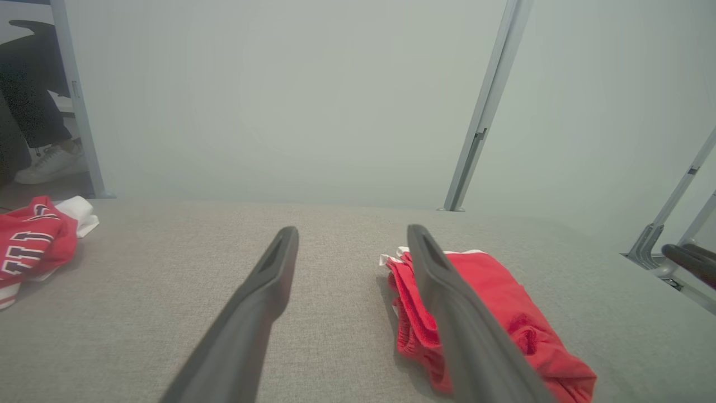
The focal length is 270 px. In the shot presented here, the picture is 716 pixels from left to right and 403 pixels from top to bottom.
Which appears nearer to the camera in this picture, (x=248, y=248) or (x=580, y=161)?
(x=248, y=248)

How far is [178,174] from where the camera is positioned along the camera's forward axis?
2.269ft

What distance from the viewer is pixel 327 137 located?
719 mm

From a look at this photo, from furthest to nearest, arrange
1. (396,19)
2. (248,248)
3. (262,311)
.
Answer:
(396,19) > (248,248) > (262,311)

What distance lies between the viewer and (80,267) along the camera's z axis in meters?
0.270

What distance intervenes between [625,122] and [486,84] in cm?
53.9

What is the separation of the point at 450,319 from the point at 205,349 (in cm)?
5.6

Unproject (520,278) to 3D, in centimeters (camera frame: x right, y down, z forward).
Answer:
(21.7, 8.5, 36.1)

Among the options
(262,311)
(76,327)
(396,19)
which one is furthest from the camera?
(396,19)

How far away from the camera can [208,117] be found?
0.642 metres

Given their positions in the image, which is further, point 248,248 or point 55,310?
point 248,248

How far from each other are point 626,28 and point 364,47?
750mm

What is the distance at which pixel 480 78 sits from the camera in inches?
28.52

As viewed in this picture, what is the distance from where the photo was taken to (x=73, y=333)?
209mm

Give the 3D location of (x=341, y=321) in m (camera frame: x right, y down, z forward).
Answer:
(-0.015, 0.101, 0.259)

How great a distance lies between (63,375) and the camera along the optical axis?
18.2 cm

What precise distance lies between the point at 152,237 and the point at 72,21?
1.817 feet

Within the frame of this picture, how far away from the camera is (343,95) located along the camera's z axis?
0.678m

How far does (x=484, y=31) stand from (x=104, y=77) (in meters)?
0.883

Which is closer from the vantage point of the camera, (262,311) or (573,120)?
(262,311)

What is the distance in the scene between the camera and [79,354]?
0.642 ft

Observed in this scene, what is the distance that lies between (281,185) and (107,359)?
0.592 m

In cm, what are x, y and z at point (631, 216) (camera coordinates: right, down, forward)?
(111.6, 0.9, 107.2)
